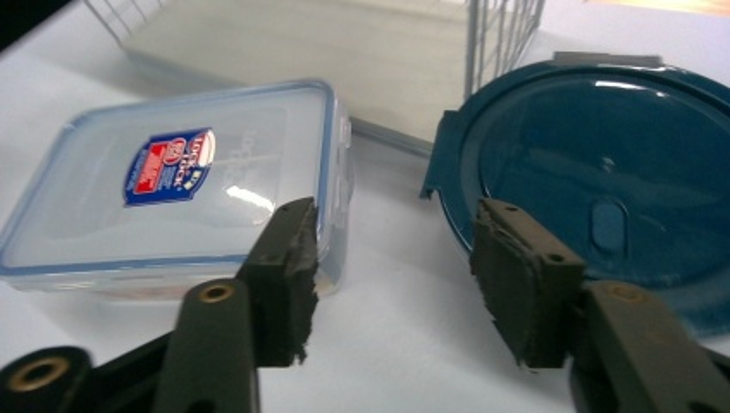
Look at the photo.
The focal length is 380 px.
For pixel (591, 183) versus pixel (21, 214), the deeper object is pixel (21, 214).
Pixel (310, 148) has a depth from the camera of twenty centimetres.
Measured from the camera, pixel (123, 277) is nineteen centimetres away.
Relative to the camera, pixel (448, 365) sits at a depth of twenty centimetres.
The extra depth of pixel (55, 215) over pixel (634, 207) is five centimetres.
